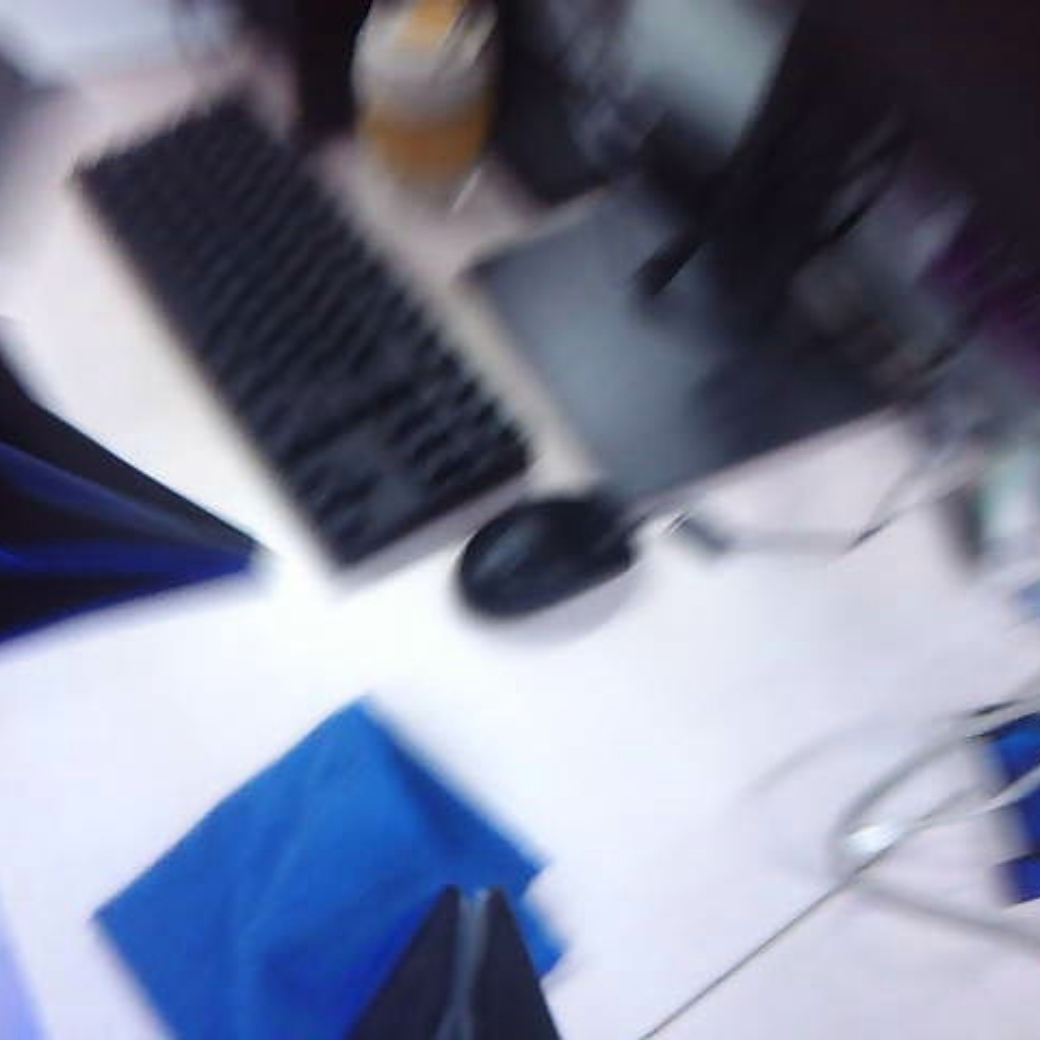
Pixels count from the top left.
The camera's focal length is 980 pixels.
- the black mouse seen at column 544, row 555 aperture needed: 6.1 centimetres
- the keyboard seen at column 300, row 328 depth from viewpoint: 60.2 centimetres
- farther from viewpoint the blue rag seen at column 300, row 889 vs the black mouse seen at column 544, row 555: the black mouse
- the black mouse seen at column 544, row 555 end-to-end length: 10.5 centimetres
